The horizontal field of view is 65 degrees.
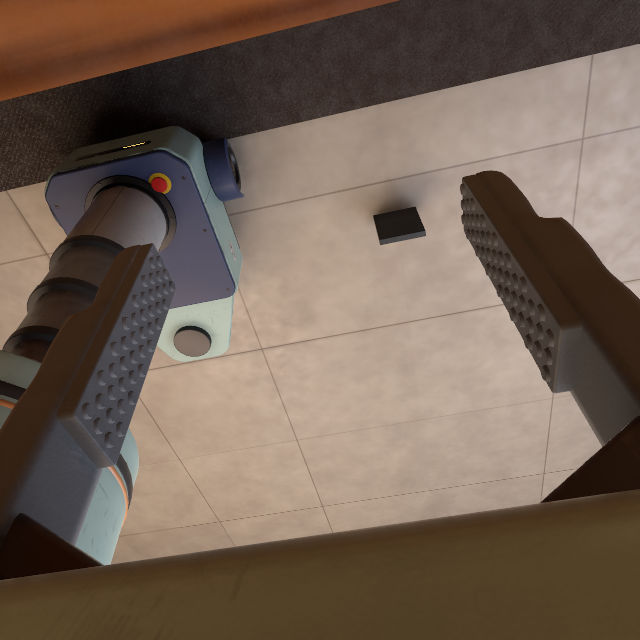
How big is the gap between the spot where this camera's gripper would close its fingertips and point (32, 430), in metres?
0.079

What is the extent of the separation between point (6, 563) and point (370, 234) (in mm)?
1403

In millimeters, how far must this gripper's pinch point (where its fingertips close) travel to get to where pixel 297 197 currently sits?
1258

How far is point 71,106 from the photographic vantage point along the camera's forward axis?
118.3cm

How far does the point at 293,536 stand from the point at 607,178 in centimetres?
204.4

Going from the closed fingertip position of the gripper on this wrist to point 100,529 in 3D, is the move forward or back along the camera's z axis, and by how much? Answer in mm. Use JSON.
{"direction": "forward", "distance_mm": 383}

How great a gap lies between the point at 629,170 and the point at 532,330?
153.0 centimetres

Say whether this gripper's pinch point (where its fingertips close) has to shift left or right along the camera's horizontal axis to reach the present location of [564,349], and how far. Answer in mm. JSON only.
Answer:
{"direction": "right", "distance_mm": 42}

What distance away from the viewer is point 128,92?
1.168 m

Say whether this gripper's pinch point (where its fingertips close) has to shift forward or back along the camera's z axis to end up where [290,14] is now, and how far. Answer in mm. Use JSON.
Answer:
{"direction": "forward", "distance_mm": 166}

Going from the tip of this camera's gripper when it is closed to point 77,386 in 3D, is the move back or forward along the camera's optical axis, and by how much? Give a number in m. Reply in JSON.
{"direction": "back", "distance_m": 0.042}

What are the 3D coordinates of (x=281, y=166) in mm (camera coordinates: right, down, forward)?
(-101, -401, 1296)

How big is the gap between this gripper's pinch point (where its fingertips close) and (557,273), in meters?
0.066

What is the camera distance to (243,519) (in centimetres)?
234.4

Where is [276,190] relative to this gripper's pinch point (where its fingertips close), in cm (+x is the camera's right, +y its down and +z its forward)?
(-11.4, -32.6, 120.4)

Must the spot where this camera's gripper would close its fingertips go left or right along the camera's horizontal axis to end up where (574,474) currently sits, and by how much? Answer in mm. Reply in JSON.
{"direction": "right", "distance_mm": 34}

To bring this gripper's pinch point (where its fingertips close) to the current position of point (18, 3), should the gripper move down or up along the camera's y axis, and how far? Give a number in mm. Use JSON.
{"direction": "up", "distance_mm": 163}

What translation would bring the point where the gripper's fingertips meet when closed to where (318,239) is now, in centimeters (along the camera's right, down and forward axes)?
(-0.1, -21.0, 130.0)

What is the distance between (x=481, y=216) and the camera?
10.9cm

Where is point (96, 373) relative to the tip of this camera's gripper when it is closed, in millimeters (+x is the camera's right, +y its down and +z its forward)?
(-40, 33, -39)
